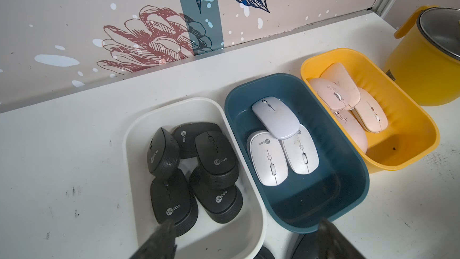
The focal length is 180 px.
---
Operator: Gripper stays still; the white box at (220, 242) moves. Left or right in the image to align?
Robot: right
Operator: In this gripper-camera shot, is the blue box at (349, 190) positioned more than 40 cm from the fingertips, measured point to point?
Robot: nope
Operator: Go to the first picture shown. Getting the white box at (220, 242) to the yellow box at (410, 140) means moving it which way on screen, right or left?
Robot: right
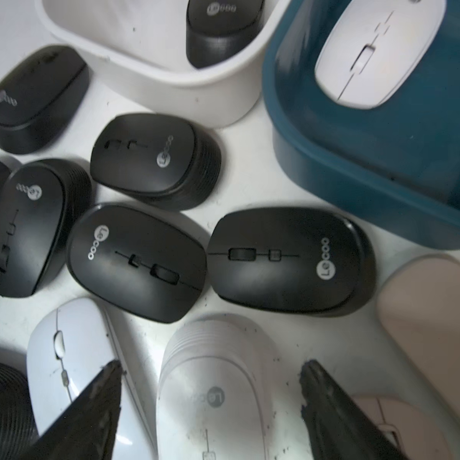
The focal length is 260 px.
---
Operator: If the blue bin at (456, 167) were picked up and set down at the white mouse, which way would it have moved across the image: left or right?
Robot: left
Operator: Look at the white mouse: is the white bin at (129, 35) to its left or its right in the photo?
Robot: left
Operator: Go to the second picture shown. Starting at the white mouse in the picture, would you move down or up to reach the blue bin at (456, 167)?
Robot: down
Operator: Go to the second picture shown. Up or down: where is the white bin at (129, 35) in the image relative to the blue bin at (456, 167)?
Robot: up
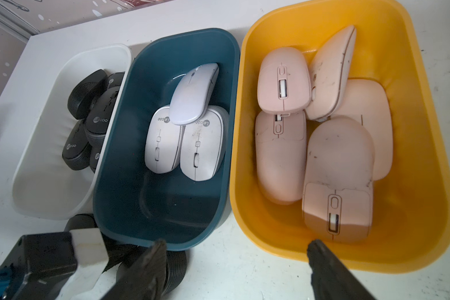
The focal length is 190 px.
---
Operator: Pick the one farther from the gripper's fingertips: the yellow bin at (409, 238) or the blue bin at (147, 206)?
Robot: the blue bin
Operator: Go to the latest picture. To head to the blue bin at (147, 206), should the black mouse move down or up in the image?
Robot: down
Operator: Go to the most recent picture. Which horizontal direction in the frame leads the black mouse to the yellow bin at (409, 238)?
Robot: right
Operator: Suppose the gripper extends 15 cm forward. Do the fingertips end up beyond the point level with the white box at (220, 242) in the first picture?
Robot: yep
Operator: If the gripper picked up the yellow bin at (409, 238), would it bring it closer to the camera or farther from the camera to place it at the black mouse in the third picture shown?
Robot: farther
